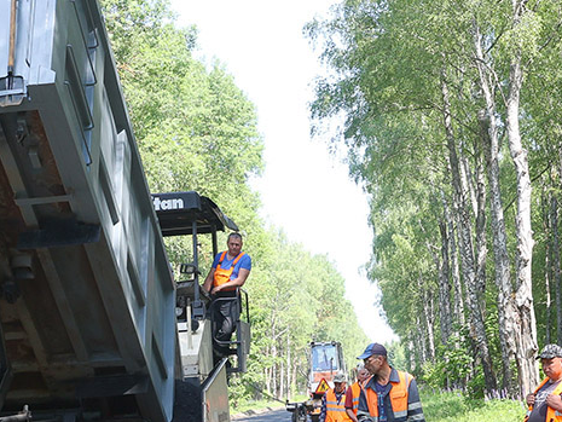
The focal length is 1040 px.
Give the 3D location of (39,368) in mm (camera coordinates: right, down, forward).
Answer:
(-1805, 1169, 7617)

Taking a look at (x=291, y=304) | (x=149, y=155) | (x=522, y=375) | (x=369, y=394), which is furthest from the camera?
(x=291, y=304)

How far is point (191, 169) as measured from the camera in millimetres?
33246

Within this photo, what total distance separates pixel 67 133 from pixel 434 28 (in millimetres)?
19891

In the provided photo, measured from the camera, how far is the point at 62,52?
6154 millimetres

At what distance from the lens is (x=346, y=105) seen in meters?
29.2

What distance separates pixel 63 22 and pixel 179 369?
149 inches

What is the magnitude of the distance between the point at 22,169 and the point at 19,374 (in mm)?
1978

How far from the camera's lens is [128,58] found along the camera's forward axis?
105ft

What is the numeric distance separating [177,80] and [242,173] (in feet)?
21.0

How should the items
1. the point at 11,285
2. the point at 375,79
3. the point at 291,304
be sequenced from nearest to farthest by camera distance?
the point at 11,285 < the point at 375,79 < the point at 291,304

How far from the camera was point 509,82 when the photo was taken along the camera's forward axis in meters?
23.6

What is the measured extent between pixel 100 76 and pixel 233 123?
32385mm

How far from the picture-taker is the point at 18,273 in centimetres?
691

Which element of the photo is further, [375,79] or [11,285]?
[375,79]

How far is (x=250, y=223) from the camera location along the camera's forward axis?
43.3 m

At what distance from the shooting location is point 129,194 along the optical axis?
25.7ft

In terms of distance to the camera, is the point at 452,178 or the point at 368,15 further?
the point at 452,178

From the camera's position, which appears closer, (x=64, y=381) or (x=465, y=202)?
(x=64, y=381)

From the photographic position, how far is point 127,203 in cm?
770

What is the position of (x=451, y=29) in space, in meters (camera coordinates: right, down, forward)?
(3.87, -4.14, 25.18)

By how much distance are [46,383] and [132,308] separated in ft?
3.22

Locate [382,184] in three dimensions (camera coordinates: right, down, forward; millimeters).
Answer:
(3690, -938, 39491)
